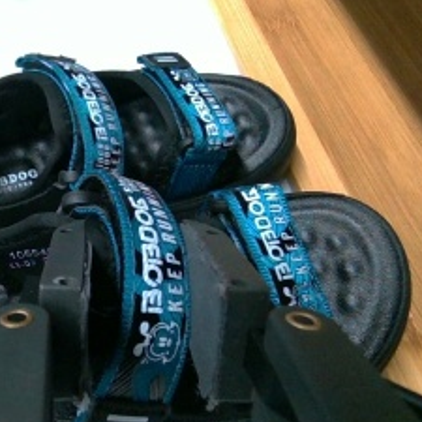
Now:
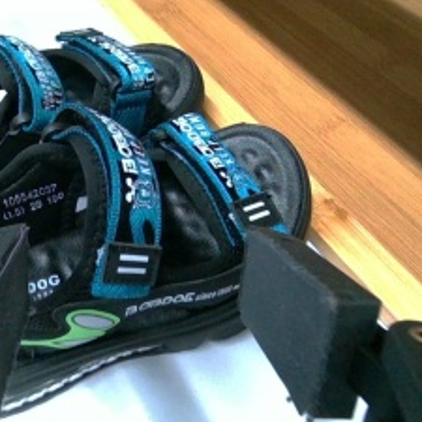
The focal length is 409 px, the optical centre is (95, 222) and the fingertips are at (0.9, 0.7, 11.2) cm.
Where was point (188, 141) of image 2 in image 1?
[253, 230]
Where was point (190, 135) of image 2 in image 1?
[258, 221]
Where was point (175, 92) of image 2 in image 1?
[259, 147]
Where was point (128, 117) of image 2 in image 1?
[195, 173]
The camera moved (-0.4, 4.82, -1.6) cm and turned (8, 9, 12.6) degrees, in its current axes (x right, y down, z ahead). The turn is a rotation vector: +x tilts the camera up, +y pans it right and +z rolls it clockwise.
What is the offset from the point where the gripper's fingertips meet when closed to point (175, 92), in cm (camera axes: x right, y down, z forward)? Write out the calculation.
In image 1: (259, 147)
Lens distortion: small
Without the rotation = (259, 147) rotated by (-8, -9, -12.6) degrees = (174, 182)
Disparity in y = 182 - 92 = 90 px
Pixels from centre = 182 - 222 = -40 px
Depth = (focal length · move down - pixels from centre · move ahead) / disparity = (409 · 4.82 - (-40) · (-1.6)) / 90 = (1971.38 - 64) / 90 = 1907.38 / 90 = 21.2 cm
Right of the camera = (x - centre x) · depth / focal length = (175 - 95) · 21.2 / 409 = 4.1 cm
Down from the camera = (y - centre y) · depth / focal length = (92 - 222) · 21.2 / 409 = -6.7 cm
From the fingertips = (right, down, depth) - fingertips = (4.1, -6.7, 21.2) - (0.9, 0.7, 11.2) = (3.2, -7.4, 10.0) cm
Would the fingertips close on that exact spot? no
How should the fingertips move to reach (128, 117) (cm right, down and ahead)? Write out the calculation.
In image 1: (195, 173)
Lens distortion: small
Without the rotation = (195, 173) rotated by (-8, -9, -12.6) degrees = (122, 217)
Disparity in y = 217 - 117 = 100 px
Pixels from centre = 217 - 222 = -5 px
Depth = (focal length · move down - pixels from centre · move ahead) / disparity = (409 · 4.82 - (-5) · (-1.6)) / 100 = (1971.38 - 8) / 100 = 1963.38 / 100 = 19.6 cm
Right of the camera = (x - centre x) · depth / focal length = (128 - 95) · 19.6 / 409 = 1.6 cm
Down from the camera = (y - centre y) · depth / focal length = (117 - 222) · 19.6 / 409 = -5.0 cm
From the fingertips = (right, down, depth) - fingertips = (1.6, -5.0, 19.6) - (0.9, 0.7, 11.2) = (0.7, -5.7, 8.4) cm
Would the fingertips close on that exact spot? no
